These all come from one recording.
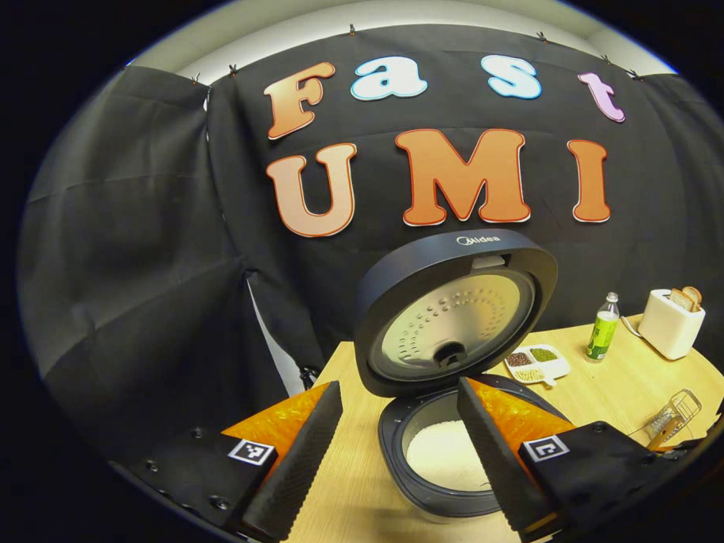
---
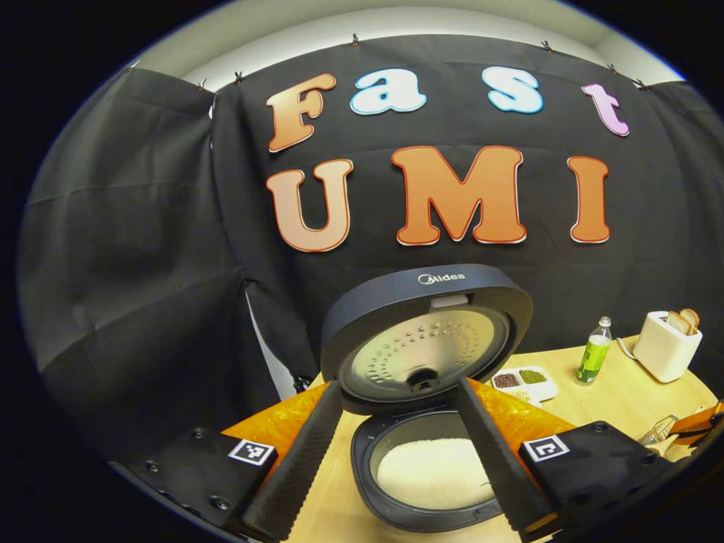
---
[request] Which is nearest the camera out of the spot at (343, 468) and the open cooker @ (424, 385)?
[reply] For the spot at (343, 468) versus the open cooker @ (424, 385), closer to the camera is the open cooker @ (424, 385).
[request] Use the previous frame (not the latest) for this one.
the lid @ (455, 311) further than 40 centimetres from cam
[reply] No
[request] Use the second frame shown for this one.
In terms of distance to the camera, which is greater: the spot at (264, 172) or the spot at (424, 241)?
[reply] Comparing how far the spot at (264, 172) and the spot at (424, 241) are from the camera, the farther is the spot at (264, 172).
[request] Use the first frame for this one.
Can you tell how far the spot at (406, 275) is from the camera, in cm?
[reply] The camera sees the spot at (406, 275) at a depth of 17.5 centimetres.
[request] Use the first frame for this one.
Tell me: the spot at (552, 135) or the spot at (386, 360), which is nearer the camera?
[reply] Of the spot at (552, 135) and the spot at (386, 360), nearest the camera position is the spot at (386, 360).
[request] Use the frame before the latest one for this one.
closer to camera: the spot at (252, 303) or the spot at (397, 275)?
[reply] In the depth comparison of the spot at (252, 303) and the spot at (397, 275), the closer one is the spot at (397, 275).
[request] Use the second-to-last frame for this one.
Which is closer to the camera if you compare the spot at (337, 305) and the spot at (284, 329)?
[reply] Of the spot at (284, 329) and the spot at (337, 305), the one nearer the lens is the spot at (337, 305).
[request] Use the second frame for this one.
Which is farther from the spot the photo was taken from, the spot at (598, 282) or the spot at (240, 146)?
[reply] Of the spot at (598, 282) and the spot at (240, 146), the one sitting further away is the spot at (240, 146).
